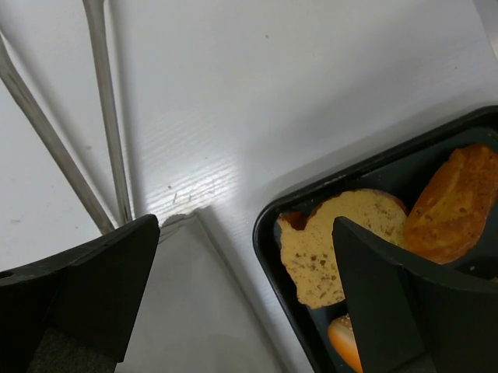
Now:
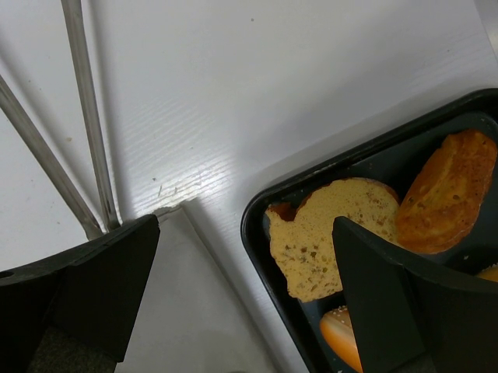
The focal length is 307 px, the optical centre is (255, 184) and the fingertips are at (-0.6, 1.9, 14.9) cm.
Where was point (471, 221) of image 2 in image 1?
[478, 233]
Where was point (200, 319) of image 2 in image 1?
[211, 323]
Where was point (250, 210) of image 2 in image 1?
[262, 219]
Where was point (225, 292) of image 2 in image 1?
[236, 298]
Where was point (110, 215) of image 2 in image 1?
[126, 221]
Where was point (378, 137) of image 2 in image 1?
[387, 151]
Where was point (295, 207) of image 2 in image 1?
[305, 217]
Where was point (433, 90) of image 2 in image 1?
[440, 105]
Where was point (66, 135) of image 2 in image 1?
[86, 143]
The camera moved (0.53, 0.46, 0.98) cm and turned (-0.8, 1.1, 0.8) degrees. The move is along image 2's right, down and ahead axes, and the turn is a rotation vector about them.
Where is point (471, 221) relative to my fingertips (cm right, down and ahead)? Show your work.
Match in image 1: (478, 233)
Lens distortion: small
Without the rotation = (478, 233) rotated by (0.8, -1.1, -0.8) degrees = (469, 225)
Shift in y = 225 − 221 = 4 px, too small to triangulate
Depth by eye ≈ 20.7 cm
Right of the camera ≈ 14.8 cm
Down from the camera ≈ 2.5 cm
Offset = (right, down, depth) − fingertips = (14.8, 2.5, 20.7) − (-0.6, 1.9, 14.9) = (15.4, 0.6, 5.8) cm
Between the fingers? no
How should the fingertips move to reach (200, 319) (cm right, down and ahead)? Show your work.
Match in image 1: (211, 323)
Lens distortion: small
Without the rotation = (211, 323) rotated by (0.8, -1.1, -0.8) degrees = (207, 319)
Shift in x = 207 − 200 = 7 px, too small to triangulate
Depth by eye ≈ 27.1 cm
Right of the camera ≈ -5.0 cm
Down from the camera ≈ 12.1 cm
Offset = (right, down, depth) − fingertips = (-5.0, 12.1, 27.1) − (-0.6, 1.9, 14.9) = (-4.4, 10.2, 12.2) cm
Between the fingers? no
